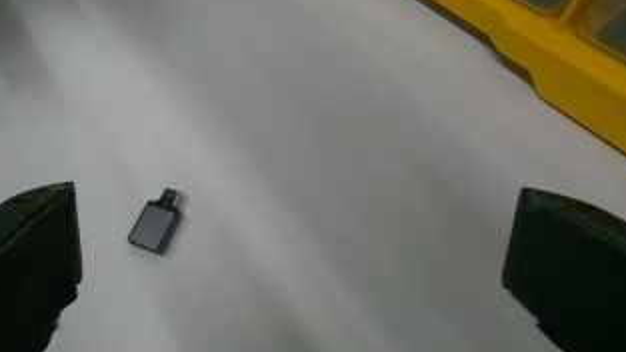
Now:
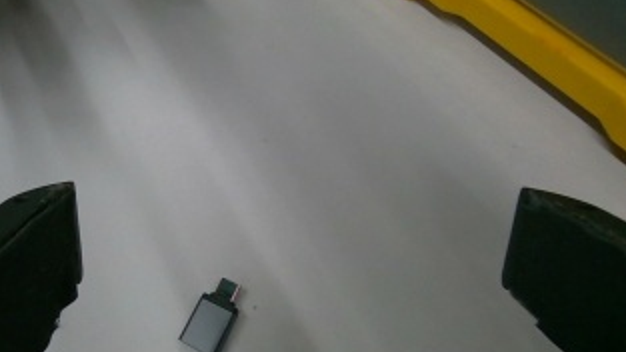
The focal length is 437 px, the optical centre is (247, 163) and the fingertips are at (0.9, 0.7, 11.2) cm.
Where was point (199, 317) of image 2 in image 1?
[144, 219]
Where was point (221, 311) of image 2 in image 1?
[164, 213]
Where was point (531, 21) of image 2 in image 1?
out of view
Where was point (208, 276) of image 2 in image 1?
[153, 189]
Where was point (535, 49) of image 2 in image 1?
out of view
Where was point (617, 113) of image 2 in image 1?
[499, 25]
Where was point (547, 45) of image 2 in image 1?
out of view
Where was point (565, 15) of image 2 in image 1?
out of view
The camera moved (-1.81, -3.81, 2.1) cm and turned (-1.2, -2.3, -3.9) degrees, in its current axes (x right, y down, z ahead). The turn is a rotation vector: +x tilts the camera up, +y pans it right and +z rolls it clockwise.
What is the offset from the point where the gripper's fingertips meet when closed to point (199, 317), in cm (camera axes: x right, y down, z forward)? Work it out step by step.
Same point in image 1: (144, 219)
Lens distortion: small
Without the rotation = (144, 219) rotated by (1.2, 2.3, 3.9) degrees = (159, 203)
Shift in y = 203 - 317 = -114 px
Pixels from centre = 203 - 163 = 40 px
Depth = (focal length · move down - pixels from centre · move ahead) / shift = (437 · (-3.81) - 40 · 2.1) / (-114) = (-1664.97 - 84) / (-114) = -1748.97 / (-114) = 15.3 cm
Right of the camera = (x - centre x) · depth / focal length = (199 - 247) · 15.3 / 437 = -1.7 cm
Down from the camera = (y - centre y) · depth / focal length = (317 - 163) · 15.3 / 437 = 5.4 cm
From the fingertips = (right, down, depth) - fingertips = (-1.7, 5.4, 15.3) - (0.9, 0.7, 11.2) = (-2.6, 4.7, 4.1) cm
Between the fingers? no
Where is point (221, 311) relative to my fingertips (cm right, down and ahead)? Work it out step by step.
Same point in image 1: (164, 213)
Lens distortion: small
Without the rotation = (164, 213) rotated by (1.2, 2.3, 3.9) degrees = (179, 198)
Shift in y = 198 - 311 = -113 px
Pixels from centre = 198 - 163 = 35 px
Depth = (focal length · move down - pixels from centre · move ahead) / shift = (437 · (-3.81) - 35 · 2.1) / (-113) = (-1664.97 - 73.5) / (-113) = -1738.47 / (-113) = 15.4 cm
Right of the camera = (x - centre x) · depth / focal length = (221 - 247) · 15.4 / 437 = -0.9 cm
Down from the camera = (y - centre y) · depth / focal length = (311 - 163) · 15.4 / 437 = 5.2 cm
From the fingertips = (right, down, depth) - fingertips = (-0.9, 5.2, 15.4) - (0.9, 0.7, 11.2) = (-1.8, 4.5, 4.2) cm
Between the fingers? no
